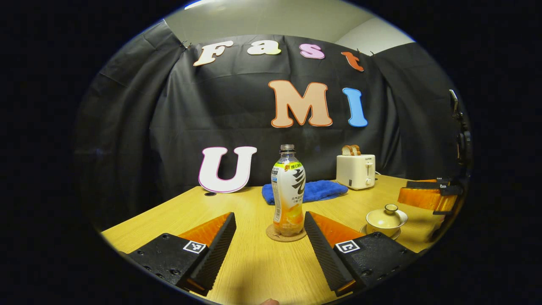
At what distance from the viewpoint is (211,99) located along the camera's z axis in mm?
664

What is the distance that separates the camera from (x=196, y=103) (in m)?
0.65

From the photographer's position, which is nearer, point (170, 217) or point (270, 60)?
point (170, 217)

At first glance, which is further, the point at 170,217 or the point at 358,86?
the point at 358,86

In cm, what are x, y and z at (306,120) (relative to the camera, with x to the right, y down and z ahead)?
(19.5, -22.2, 70.7)

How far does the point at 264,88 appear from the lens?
2.240 ft

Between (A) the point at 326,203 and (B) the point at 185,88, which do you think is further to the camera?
(B) the point at 185,88

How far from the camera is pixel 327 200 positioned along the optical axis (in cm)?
41.5

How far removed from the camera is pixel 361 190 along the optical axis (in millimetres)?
448

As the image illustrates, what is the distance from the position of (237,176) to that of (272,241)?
0.45 meters

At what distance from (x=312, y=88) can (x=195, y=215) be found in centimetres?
90.0

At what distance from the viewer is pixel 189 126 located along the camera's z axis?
2.130 feet

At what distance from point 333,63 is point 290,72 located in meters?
0.40

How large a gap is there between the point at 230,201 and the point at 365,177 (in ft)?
1.78

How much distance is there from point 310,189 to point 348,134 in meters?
0.50

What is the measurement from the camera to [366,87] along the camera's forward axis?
2.266 feet

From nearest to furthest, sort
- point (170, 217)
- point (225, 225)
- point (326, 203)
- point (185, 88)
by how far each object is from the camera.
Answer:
point (225, 225) < point (170, 217) < point (326, 203) < point (185, 88)

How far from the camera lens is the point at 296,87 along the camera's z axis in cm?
69.5

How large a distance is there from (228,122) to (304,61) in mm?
703

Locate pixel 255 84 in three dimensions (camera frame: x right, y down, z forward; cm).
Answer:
(-9.1, -45.9, 67.8)

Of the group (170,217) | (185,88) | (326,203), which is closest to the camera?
(170,217)

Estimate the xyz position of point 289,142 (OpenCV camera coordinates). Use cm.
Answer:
(10.0, -7.8, 70.7)

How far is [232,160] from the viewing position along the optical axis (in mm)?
701
